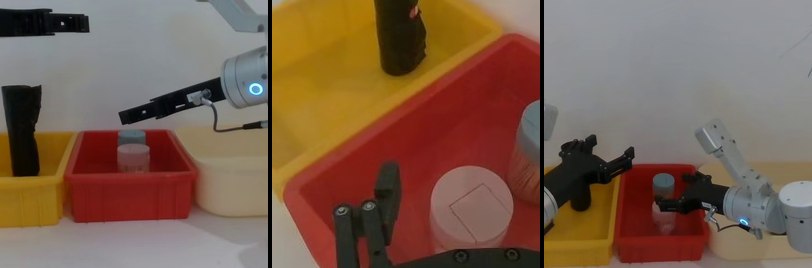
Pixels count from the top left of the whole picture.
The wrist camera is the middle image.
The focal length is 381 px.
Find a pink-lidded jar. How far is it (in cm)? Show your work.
Pixel: (471, 214)
Edges: (430, 211), (513, 202)
Span in the image = sqrt((513 - 430)^2 + (211 - 202)^2) = 83 px
Real span ≈ 4.9 cm
Depth = focal length * real span / span in the image = 381 * 4.9 / 83 = 22.5 cm
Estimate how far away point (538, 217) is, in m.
0.307
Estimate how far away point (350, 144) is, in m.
0.261
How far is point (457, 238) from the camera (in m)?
0.210
